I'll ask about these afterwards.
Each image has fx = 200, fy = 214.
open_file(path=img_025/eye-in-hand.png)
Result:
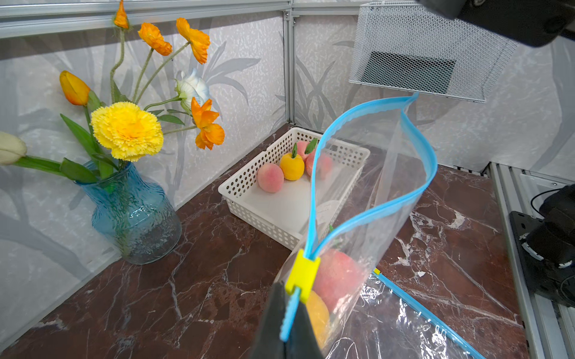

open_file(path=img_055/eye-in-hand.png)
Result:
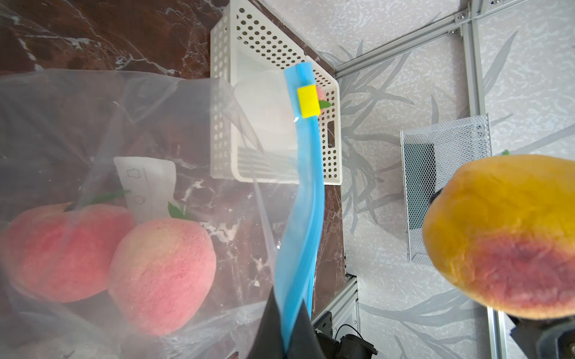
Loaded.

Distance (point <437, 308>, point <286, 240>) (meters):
0.760
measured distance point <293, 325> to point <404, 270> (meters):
0.744
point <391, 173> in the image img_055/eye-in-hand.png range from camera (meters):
0.683
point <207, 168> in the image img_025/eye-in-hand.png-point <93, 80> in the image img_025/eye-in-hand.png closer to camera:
point <93, 80> in the image img_025/eye-in-hand.png
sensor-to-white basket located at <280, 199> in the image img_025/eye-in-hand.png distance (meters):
0.545
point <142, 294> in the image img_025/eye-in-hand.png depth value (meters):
0.380
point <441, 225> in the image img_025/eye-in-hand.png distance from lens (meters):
0.473
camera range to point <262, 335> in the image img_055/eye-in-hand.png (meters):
0.066
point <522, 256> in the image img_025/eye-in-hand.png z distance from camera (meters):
0.402
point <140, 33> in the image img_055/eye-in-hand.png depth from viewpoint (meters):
0.266
